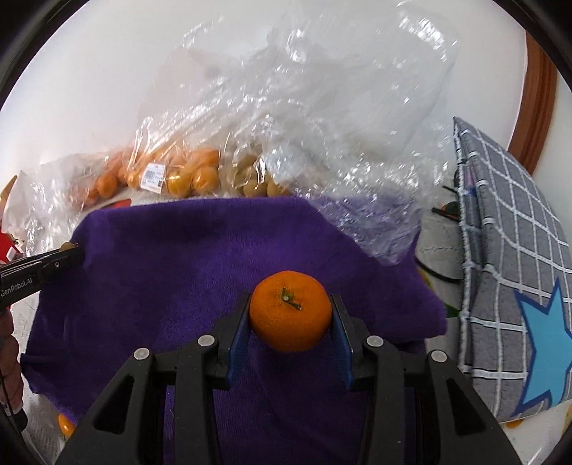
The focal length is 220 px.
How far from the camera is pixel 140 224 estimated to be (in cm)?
18.5

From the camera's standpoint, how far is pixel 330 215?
16.4 cm

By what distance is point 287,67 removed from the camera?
0.548 ft

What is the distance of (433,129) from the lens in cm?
11.5

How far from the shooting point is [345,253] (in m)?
0.161

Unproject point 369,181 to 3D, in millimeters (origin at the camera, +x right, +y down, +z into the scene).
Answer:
(60, -46, 154)

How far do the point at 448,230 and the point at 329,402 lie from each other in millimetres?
206

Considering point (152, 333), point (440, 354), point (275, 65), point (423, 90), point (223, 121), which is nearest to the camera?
point (440, 354)

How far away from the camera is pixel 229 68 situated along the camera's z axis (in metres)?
0.206

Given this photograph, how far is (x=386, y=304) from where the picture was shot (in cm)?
12.4

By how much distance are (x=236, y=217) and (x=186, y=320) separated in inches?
3.65

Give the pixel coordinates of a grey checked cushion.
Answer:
(511,272)

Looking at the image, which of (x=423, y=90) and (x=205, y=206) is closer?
(x=423, y=90)

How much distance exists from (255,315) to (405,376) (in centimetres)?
7.1

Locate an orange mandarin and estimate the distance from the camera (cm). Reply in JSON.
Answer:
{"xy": [290, 311], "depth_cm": 9.9}

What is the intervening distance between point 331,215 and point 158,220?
0.524 ft

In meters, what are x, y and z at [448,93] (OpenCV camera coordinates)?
(0.258, -0.244, 0.226)

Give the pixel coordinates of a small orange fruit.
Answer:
(66,426)

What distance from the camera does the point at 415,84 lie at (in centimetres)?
9.3

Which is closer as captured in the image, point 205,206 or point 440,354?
point 440,354
